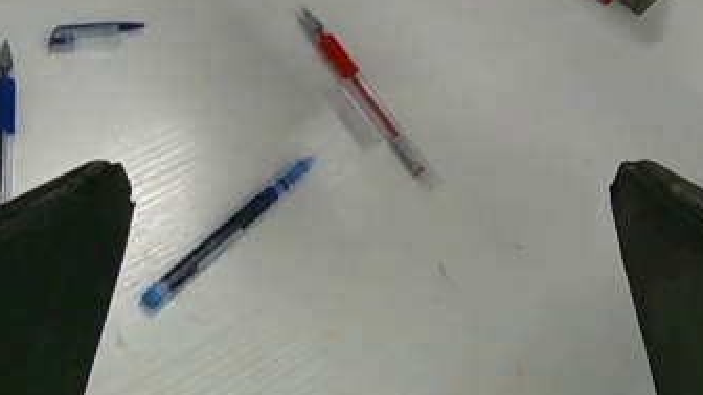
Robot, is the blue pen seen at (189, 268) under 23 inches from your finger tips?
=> Yes.
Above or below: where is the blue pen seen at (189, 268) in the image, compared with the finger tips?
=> The blue pen seen at (189, 268) appears below the finger tips in the image.
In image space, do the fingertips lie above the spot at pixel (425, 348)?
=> Yes.
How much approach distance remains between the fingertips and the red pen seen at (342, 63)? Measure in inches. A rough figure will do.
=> 9 inches.
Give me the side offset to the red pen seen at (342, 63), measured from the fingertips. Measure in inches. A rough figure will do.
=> Left by 1 inch.
